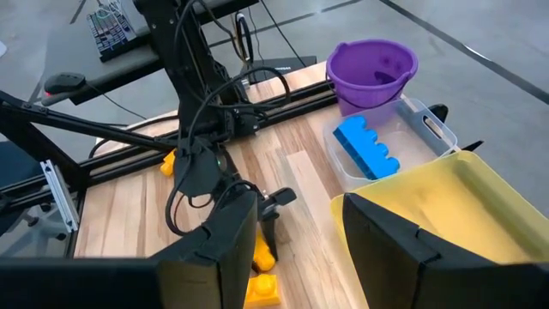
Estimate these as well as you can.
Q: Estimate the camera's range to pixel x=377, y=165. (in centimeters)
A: I'd estimate 49.4 cm.
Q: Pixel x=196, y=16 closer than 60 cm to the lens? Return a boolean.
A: true
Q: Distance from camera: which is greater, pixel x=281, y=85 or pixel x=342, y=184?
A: Pixel x=281, y=85 is farther.
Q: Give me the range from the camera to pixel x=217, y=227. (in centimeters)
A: Looks like 7.3 cm.
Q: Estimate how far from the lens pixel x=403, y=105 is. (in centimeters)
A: 59.9 cm from the camera.
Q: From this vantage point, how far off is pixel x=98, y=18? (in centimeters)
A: 110.0 cm or so.
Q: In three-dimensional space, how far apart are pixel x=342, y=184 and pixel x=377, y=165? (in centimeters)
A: Around 7.4 cm, point to point.
